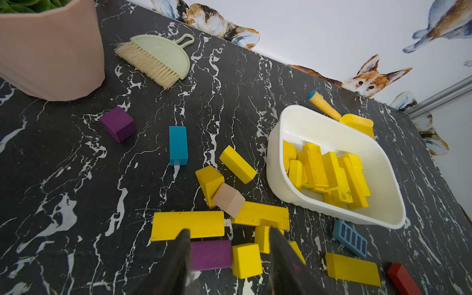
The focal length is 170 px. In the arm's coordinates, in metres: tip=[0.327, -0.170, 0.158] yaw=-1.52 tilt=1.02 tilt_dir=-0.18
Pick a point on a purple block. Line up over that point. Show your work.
Purple block: pixel (117, 121)
Going straight down, the gripper lands at: (191, 240)
Error right in the picture ≈ -0.117 m
Error up in the picture ≈ 0.130 m
Picture right, in the arm's axes = (cos(yaw), sin(yaw)) = (cos(-1.52), sin(-1.52)) = (0.051, -0.999)
Picture up, in the arm's axes = (-sin(yaw), cos(yaw)) = (0.999, 0.051)
Move = error right · picture right + error up · picture up = -0.117 · (0.051, -0.999) + 0.130 · (0.999, 0.051) = (0.124, 0.124) m
Goal = tip + move = (0.327, -0.170) + (0.124, 0.124) = (0.451, -0.046) m
Distance to move = √(0.124² + 0.124²) = 0.175 m
Lined up already (within 0.02 m)? 0.175 ≥ 0.02, so no
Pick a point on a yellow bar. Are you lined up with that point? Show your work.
Yellow bar: pixel (205, 222)
Going straight down, the gripper lands at: (191, 240)
Error right in the picture ≈ 0.015 m
Error up in the picture ≈ 0.018 m
Picture right, in the arm's axes = (cos(yaw), sin(yaw)) = (cos(-1.52), sin(-1.52)) = (0.051, -0.999)
Picture up, in the arm's axes = (-sin(yaw), cos(yaw)) = (0.999, 0.051)
Move = error right · picture right + error up · picture up = 0.015 · (0.051, -0.999) + 0.018 · (0.999, 0.051) = (0.019, -0.014) m
Goal = tip + move = (0.327, -0.170) + (0.019, -0.014) = (0.346, -0.184) m
Distance to move = √(0.019² + (-0.014)²) = 0.024 m
Lined up (within 0.02 m)? 0.024 ≥ 0.02, so no
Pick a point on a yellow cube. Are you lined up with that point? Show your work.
Yellow cube: pixel (246, 255)
Going straight down, the gripper lands at: (191, 240)
Error right in the picture ≈ 0.064 m
Error up in the picture ≈ -0.016 m
Picture right, in the arm's axes = (cos(yaw), sin(yaw)) = (cos(-1.52), sin(-1.52)) = (0.051, -0.999)
Picture up, in the arm's axes = (-sin(yaw), cos(yaw)) = (0.999, 0.051)
Move = error right · picture right + error up · picture up = 0.064 · (0.051, -0.999) + (-0.016) · (0.999, 0.051) = (-0.013, -0.065) m
Goal = tip + move = (0.327, -0.170) + (-0.013, -0.065) = (0.314, -0.235) m
Distance to move = √((-0.013)² + (-0.065)²) = 0.066 m
Lined up (within 0.02 m)? 0.066 ≥ 0.02, so no
